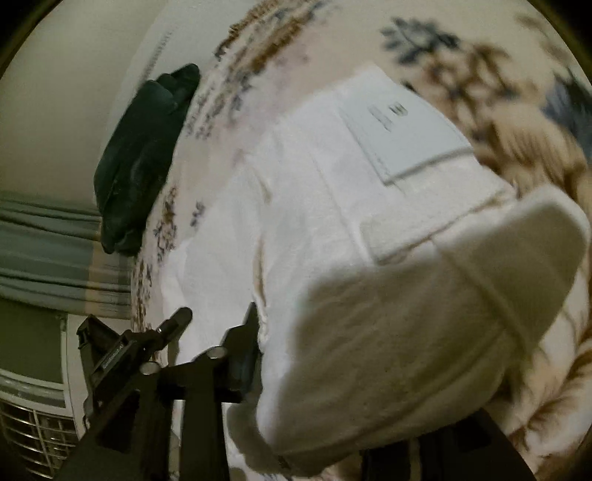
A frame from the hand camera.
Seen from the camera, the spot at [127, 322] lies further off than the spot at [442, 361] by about 45.6 inches.
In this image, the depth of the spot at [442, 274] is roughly 4.2 inches.
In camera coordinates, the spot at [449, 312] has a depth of 3.8 inches.
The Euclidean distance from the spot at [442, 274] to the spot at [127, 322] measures 70.9 inches.
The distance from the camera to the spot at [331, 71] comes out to 7.8 inches.
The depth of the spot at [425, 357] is 3.9 inches.
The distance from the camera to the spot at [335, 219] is 6.4 inches.
